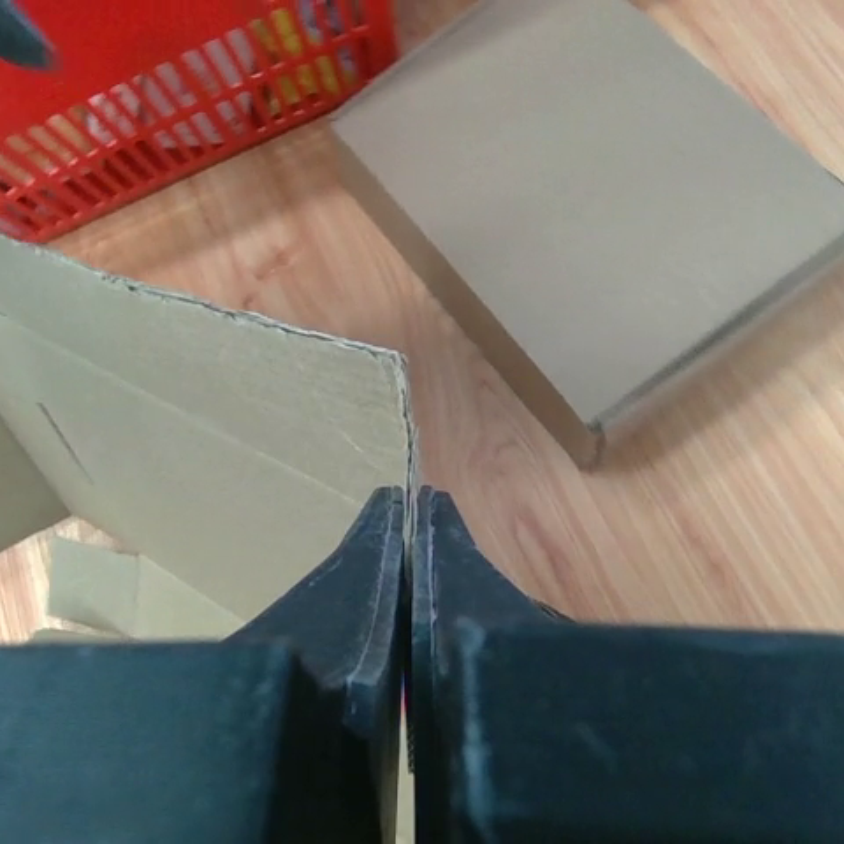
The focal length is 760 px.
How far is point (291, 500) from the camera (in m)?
0.222
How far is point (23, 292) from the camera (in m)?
0.235
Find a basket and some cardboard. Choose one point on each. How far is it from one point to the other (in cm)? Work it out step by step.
Basket: at (183, 78), depth ~ 46.0 cm
Cardboard: at (609, 215), depth ~ 40.8 cm
Difference in the image plane ~ 26.6 cm
Depth difference = 46.0 - 40.8 = 5.2 cm
Straight-line distance = sqrt(difference in the image plane**2 + depth difference**2) = sqrt(26.6**2 + 5.2**2) = 27.1 cm
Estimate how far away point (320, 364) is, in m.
0.161
